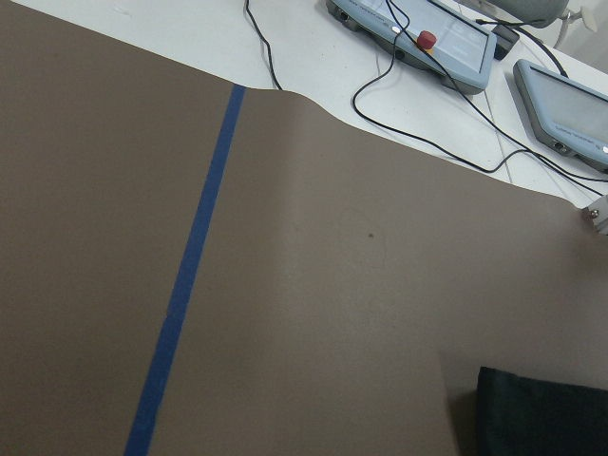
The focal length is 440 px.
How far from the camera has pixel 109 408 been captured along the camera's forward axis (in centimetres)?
20.3

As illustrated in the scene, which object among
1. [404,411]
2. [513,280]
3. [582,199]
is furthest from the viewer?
[582,199]

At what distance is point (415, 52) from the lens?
685mm

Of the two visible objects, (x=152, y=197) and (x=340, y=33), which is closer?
(x=152, y=197)

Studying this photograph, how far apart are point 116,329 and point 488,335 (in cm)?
24.5

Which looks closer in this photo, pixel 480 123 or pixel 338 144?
pixel 338 144

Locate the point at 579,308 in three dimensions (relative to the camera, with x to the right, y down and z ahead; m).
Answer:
(0.229, 0.065, 0.368)

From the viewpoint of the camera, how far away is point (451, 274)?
33.5cm

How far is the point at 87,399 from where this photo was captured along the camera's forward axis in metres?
0.202

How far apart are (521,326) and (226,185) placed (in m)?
0.240

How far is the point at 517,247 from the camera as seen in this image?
0.383 metres

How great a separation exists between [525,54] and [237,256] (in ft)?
2.963

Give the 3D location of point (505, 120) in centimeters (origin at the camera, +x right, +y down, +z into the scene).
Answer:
(33.2, -18.2, 72.8)

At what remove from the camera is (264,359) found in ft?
0.798

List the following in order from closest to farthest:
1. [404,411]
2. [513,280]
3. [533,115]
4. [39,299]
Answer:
1. [39,299]
2. [404,411]
3. [513,280]
4. [533,115]

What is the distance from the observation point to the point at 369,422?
0.246m

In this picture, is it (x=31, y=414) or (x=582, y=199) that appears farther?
(x=582, y=199)

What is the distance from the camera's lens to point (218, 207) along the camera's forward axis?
0.288 metres

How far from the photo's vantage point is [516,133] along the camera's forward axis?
71.6cm

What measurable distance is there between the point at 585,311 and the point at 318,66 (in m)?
0.444

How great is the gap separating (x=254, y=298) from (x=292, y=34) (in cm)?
49.8

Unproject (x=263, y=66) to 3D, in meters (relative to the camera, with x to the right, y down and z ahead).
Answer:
(-0.053, -0.214, 0.574)

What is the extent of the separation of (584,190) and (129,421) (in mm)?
727
